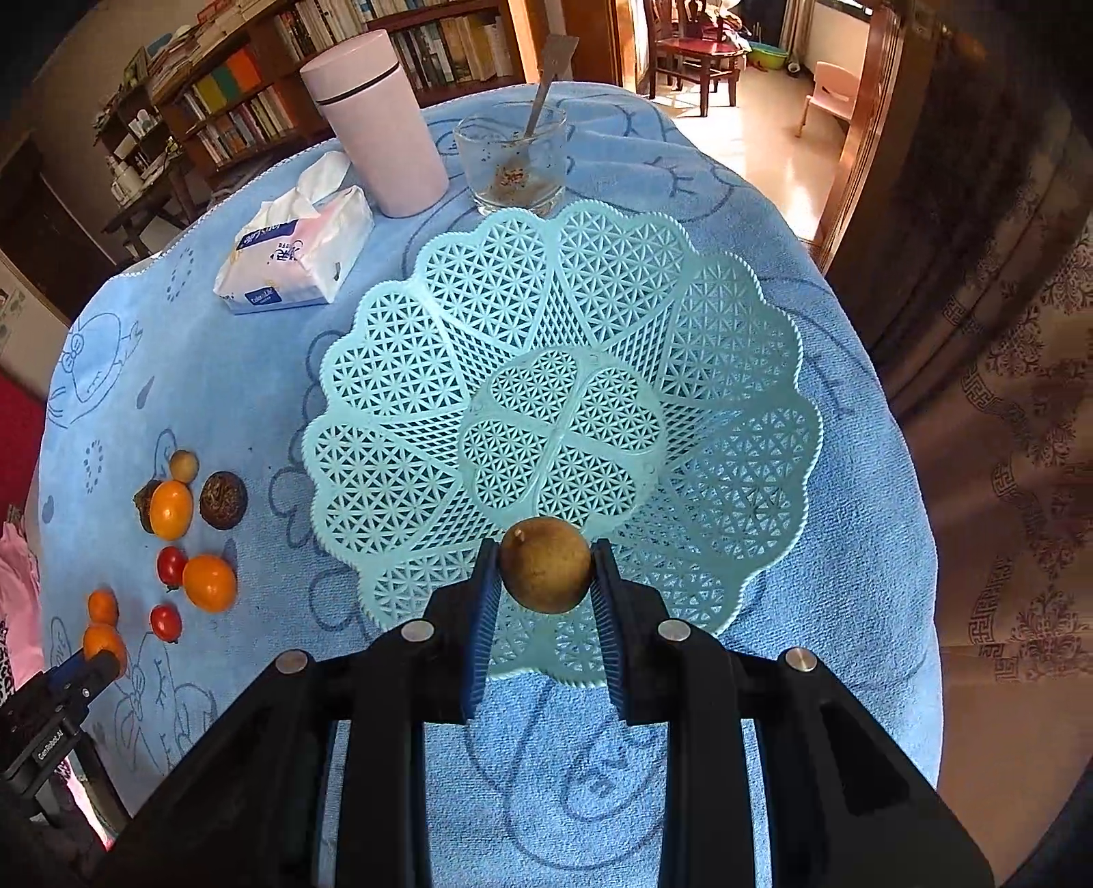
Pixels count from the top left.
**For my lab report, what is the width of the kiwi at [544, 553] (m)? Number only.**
0.025

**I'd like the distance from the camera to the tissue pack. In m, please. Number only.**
0.231

